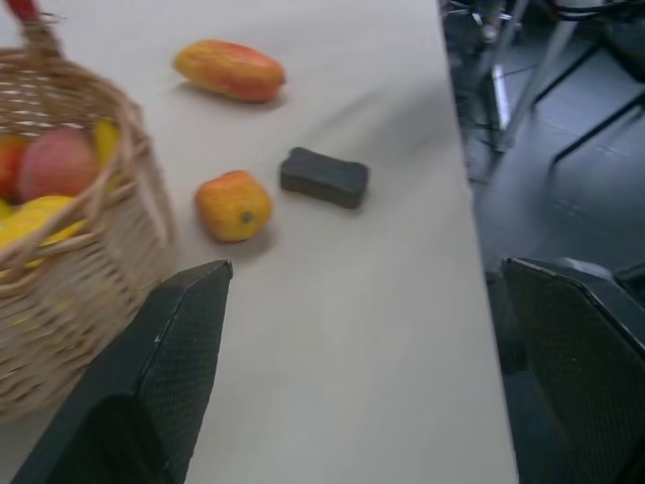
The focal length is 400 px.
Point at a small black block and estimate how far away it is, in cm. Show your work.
Pixel: (320, 176)
Edge pixels: (280, 166), (365, 188)
Size in pixels = sqrt((365 - 280)**2 + (188 - 166)**2) = 88 px
True size ~ 6.9 cm
Distance = focal length * true size / size in pixels = 400 * 6.9 / 88 = 31.4 cm
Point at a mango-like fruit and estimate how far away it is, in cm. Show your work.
Pixel: (236, 71)
Edge pixels: (181, 51), (279, 87)
Size in pixels = sqrt((279 - 181)**2 + (87 - 51)**2) = 104 px
True size ~ 9.9 cm
Distance = focal length * true size / size in pixels = 400 * 9.9 / 104 = 38.1 cm
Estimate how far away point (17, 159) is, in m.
0.271
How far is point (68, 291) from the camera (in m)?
0.175
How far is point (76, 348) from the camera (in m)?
0.196
